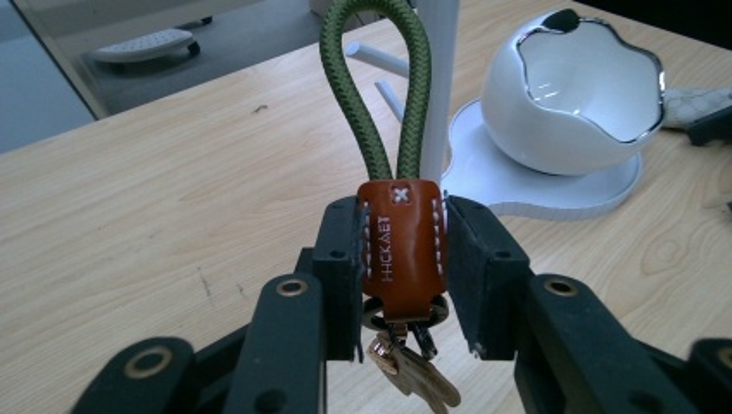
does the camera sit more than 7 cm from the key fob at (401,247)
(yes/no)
yes
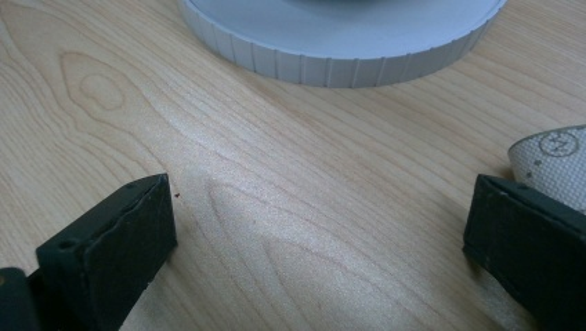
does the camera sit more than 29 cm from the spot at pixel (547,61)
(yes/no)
no
